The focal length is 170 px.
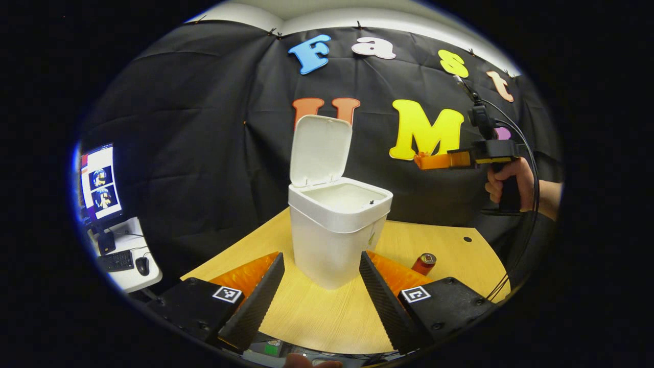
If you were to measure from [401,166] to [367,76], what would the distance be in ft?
1.624

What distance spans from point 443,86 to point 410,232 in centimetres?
79.5

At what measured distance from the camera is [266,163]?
793 millimetres

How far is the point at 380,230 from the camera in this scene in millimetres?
382

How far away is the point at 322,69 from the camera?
0.596 metres

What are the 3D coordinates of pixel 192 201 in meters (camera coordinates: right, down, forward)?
(-0.656, 0.069, 0.604)

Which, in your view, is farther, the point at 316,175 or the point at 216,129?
the point at 216,129

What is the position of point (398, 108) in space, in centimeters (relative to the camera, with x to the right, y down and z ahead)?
(30.4, -38.7, 56.0)

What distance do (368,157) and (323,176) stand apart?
12.26 inches

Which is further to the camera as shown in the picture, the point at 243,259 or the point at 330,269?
the point at 243,259

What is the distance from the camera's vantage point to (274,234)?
59.1cm

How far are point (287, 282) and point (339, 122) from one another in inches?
20.02

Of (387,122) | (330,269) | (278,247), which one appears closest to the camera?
(330,269)

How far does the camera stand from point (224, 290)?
0.063m

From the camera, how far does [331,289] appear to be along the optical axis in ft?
1.169

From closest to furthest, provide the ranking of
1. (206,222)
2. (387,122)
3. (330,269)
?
(330,269), (387,122), (206,222)

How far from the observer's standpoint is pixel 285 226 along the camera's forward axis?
2.170 feet

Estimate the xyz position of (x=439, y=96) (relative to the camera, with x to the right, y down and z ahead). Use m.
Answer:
(0.506, -0.467, 0.480)

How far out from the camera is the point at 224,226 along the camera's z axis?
30.66 inches

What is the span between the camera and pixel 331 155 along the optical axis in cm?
43.0

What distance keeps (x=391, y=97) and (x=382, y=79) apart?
114 mm

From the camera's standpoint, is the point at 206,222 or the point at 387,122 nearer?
the point at 387,122

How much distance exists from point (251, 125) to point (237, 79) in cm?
31.9
